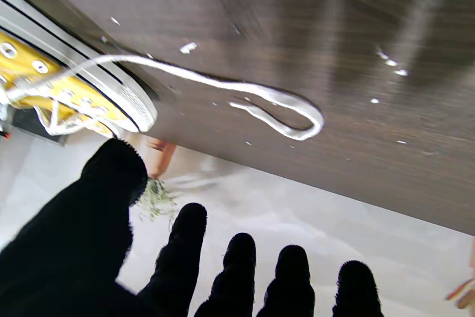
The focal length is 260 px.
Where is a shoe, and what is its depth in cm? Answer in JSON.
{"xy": [10, 46], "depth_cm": 18.7}
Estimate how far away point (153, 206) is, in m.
0.66
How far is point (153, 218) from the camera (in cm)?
65.0
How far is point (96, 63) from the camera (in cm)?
24.2
